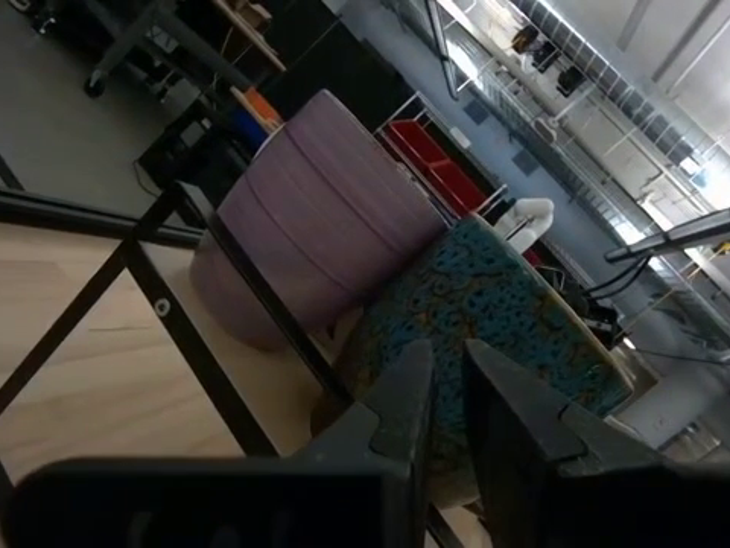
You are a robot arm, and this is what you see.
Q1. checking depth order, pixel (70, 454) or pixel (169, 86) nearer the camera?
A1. pixel (70, 454)

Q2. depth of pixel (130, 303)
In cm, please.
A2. 42.9

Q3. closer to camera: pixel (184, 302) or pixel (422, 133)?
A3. pixel (184, 302)

